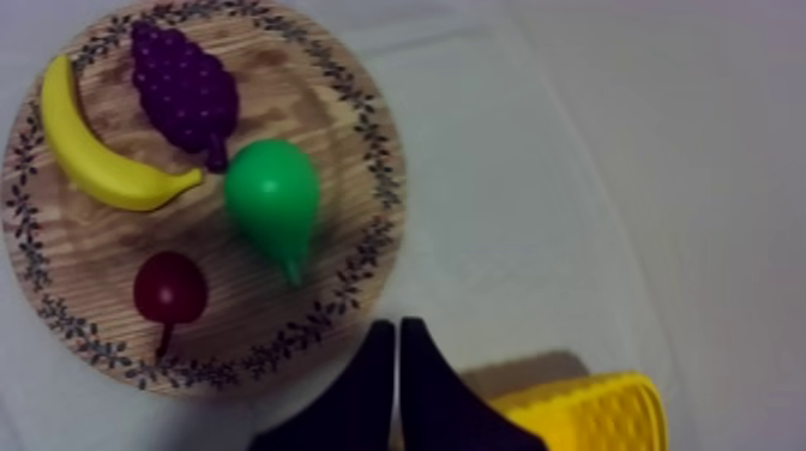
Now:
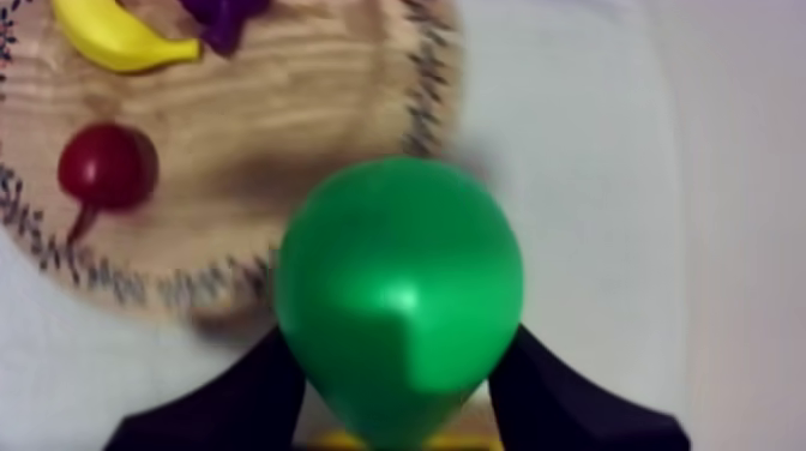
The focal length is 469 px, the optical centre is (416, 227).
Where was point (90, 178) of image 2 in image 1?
[167, 300]
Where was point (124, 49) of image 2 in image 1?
[146, 191]
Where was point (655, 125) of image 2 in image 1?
[548, 106]
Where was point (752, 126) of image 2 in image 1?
[624, 80]
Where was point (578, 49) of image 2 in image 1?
[472, 72]
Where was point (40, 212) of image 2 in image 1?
[122, 344]
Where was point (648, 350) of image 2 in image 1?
[607, 276]
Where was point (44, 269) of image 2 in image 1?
[144, 386]
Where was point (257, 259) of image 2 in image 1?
[310, 317]
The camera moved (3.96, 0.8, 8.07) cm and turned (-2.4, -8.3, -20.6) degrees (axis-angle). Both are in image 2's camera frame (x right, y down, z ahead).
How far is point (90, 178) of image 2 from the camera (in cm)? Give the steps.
In image 1: (167, 300)
Lens distortion: too large to triangulate
Depth ~ 17.4 cm
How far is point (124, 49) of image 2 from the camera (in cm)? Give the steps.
In image 1: (146, 191)
Lens distortion: too large to triangulate
Depth ~ 19.0 cm
